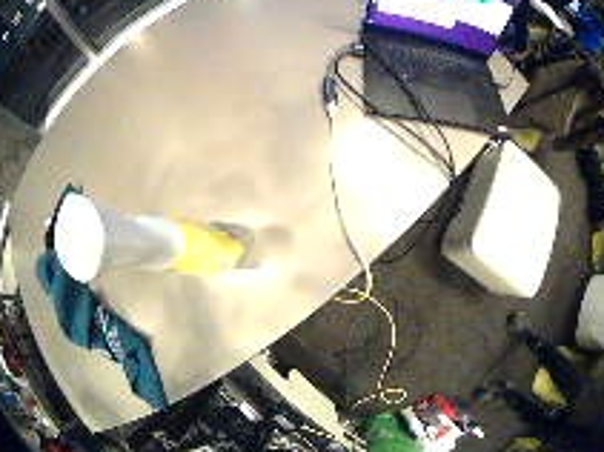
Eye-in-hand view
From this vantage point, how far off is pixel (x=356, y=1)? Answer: Around 0.405 meters.
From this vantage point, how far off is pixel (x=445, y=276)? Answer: Around 0.940 meters.
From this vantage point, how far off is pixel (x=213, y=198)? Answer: Around 0.361 meters.
